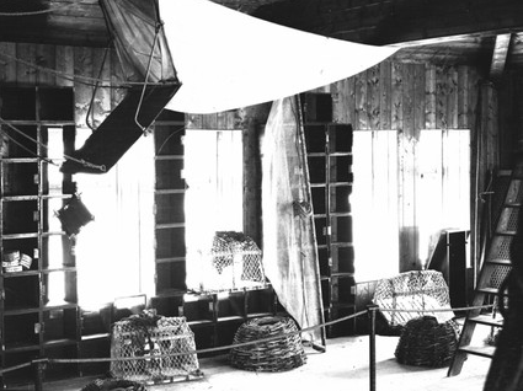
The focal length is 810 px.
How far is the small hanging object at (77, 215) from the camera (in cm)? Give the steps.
Endpoints: (64, 200), (84, 227)
Physical size ≈ 20.3 cm
Apparent size = √((84 - 64)² + (227 - 200)²) = 34 px
Depth = focal length · physical size / apparent size = 810 · 20.3 / 34 = 483.6 cm
